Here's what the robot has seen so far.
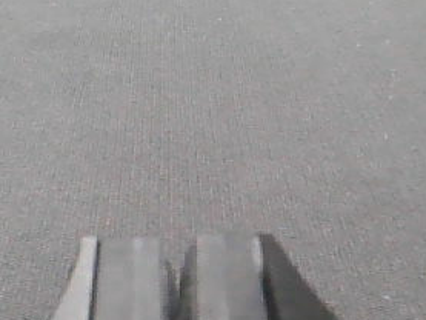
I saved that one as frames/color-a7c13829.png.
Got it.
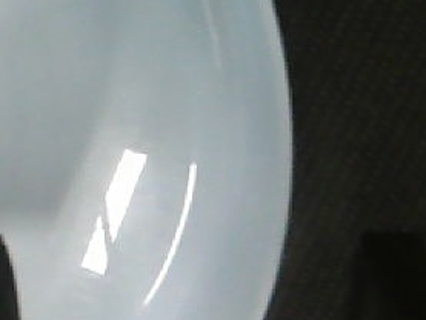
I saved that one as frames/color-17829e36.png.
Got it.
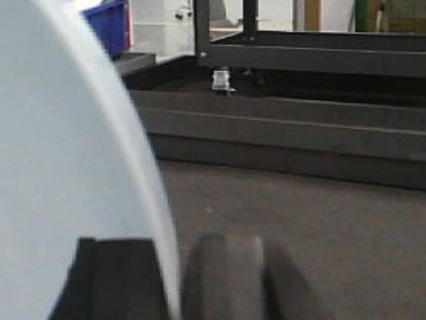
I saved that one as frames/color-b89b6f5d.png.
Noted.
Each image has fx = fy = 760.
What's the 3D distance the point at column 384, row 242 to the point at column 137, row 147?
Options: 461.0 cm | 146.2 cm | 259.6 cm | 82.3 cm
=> 82.3 cm
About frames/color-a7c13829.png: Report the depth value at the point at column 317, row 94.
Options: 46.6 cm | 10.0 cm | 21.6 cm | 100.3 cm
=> 46.6 cm
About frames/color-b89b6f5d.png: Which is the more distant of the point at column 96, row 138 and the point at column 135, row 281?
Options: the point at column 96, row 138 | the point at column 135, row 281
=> the point at column 96, row 138
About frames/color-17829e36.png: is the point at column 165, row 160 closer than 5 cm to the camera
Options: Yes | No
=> No
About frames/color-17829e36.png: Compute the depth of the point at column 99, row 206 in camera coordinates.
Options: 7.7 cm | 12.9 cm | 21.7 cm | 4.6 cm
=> 12.9 cm
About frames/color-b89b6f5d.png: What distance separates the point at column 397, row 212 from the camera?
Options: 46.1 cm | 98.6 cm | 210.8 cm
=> 98.6 cm
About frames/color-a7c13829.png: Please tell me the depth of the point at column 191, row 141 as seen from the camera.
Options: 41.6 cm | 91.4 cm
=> 41.6 cm
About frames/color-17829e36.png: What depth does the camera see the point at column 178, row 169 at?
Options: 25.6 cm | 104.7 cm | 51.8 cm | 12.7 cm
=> 12.7 cm
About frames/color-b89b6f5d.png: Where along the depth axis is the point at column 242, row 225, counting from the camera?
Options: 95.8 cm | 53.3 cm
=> 95.8 cm
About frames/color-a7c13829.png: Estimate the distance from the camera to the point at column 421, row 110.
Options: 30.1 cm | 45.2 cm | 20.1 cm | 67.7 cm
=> 45.2 cm
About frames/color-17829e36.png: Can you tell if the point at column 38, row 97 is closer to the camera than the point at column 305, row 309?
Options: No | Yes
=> Yes
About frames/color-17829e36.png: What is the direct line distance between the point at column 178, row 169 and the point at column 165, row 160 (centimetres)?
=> 0.3 cm.
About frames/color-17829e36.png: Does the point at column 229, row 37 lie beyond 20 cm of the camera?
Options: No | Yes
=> No
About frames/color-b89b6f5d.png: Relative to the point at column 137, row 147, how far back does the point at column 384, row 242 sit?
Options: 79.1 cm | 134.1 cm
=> 79.1 cm
